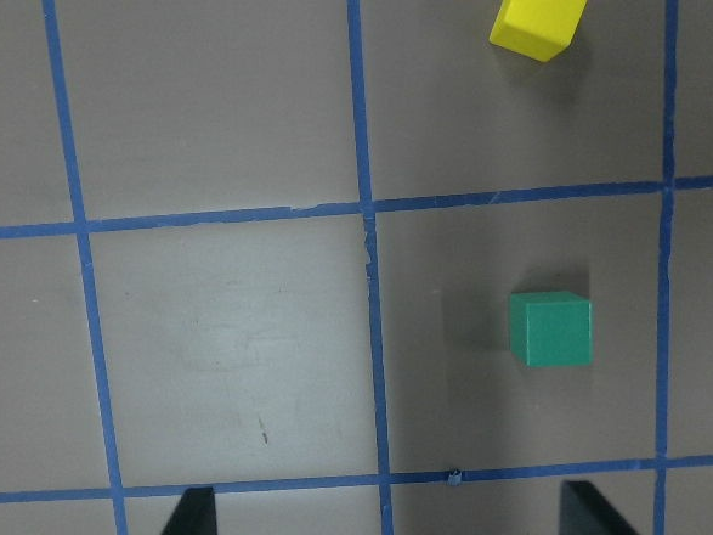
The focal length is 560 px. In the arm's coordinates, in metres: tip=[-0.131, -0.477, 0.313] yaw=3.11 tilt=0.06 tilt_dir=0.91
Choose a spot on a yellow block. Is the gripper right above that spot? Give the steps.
Yellow block: at (536, 27)
Going straight down, the gripper lands at: (367, 304)
Error right in the image: about 0.118 m
Error up in the image: about 0.204 m
Image right, in the arm's axes = (cos(yaw), sin(yaw)) = (cos(3.11), sin(3.11)) = (-1.000, 0.032)
Image up, in the arm's axes = (-sin(yaw), cos(yaw)) = (-0.032, -1.000)
Move = error right * image right + error up * image up = 0.118 * (-1.000, 0.032) + 0.204 * (-0.032, -1.000) = (-0.125, -0.200) m
Target = tip + move = (-0.131, -0.477) + (-0.125, -0.200) = (-0.256, -0.677) m
Distance to move = sqrt((-0.125)^2 + (-0.200)^2) = 0.236 m
Lined up (within 0.02 m)? 0.236 >= 0.02, so no
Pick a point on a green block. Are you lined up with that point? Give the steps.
Green block: at (549, 327)
Going straight down, the gripper lands at: (367, 304)
Error right in the image: about 0.136 m
Error up in the image: about -0.011 m
Image right, in the arm's axes = (cos(yaw), sin(yaw)) = (cos(3.11), sin(3.11)) = (-1.000, 0.032)
Image up, in the arm's axes = (-sin(yaw), cos(yaw)) = (-0.032, -1.000)
Move = error right * image right + error up * image up = 0.136 * (-1.000, 0.032) + (-0.011) * (-0.032, -1.000) = (-0.136, 0.015) m
Target = tip + move = (-0.131, -0.477) + (-0.136, 0.015) = (-0.267, -0.462) m
Distance to move = sqrt((-0.136)^2 + 0.015^2) = 0.137 m
Lined up (within 0.02 m)? 0.137 >= 0.02, so no
